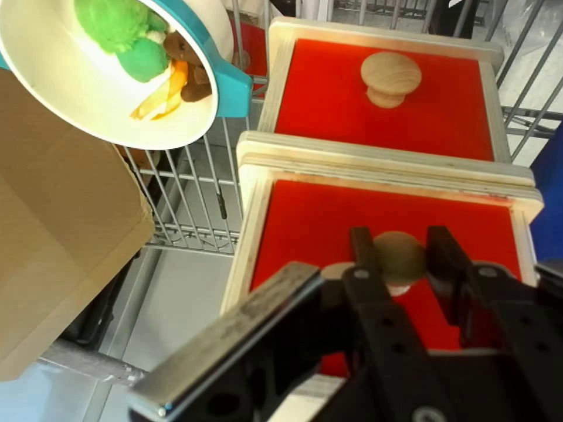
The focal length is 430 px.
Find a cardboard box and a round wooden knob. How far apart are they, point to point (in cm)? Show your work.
Cardboard box: at (53, 223), depth ≈ 36.5 cm
Round wooden knob: at (391, 72), depth ≈ 23.0 cm
Offset in the image plane ≈ 27.9 cm
Depth offset = 36.5 - 23.0 = 13.5 cm
Total distance = sqrt(offset in the image plane^2 + depth offset^2) = sqrt(27.9^2 + 13.5^2) = 31.0 cm
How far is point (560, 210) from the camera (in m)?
0.27
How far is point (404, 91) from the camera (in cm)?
22.6
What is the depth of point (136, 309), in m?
1.04
